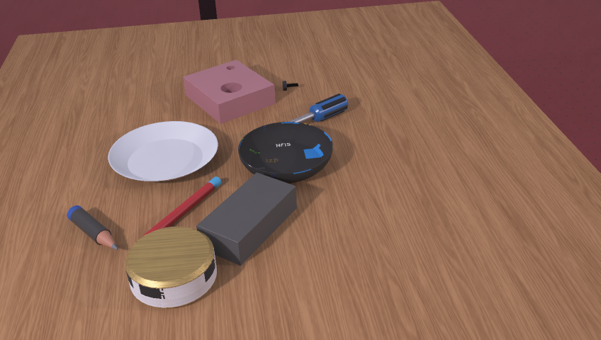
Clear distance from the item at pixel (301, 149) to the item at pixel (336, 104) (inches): 0.4
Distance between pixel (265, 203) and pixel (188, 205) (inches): 3.8
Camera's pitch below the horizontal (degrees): 35
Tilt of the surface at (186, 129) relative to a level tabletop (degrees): 37
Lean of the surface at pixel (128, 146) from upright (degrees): 54
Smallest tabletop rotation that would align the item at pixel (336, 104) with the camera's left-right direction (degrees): 38
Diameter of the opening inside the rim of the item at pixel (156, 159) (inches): 5.2
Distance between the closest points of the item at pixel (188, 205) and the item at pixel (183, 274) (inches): 0.7
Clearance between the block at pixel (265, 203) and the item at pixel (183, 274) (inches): 0.2
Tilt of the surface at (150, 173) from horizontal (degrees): 0
